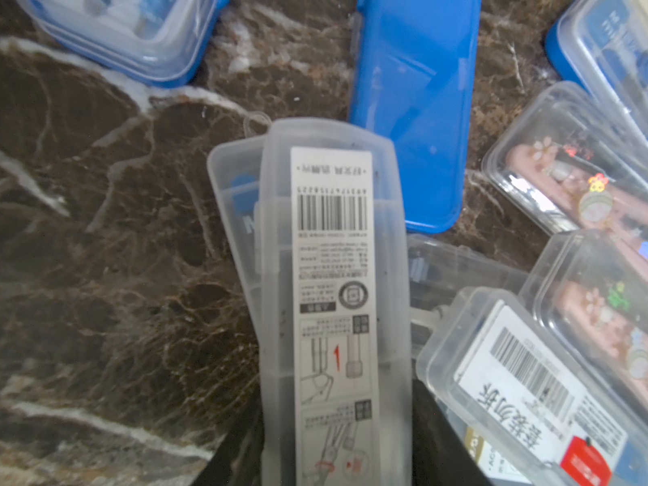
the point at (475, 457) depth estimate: 10cm
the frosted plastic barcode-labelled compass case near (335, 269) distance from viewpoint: 8cm
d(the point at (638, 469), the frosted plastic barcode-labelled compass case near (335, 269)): 15cm
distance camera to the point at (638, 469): 10cm
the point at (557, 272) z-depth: 10cm
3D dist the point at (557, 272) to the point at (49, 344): 18cm
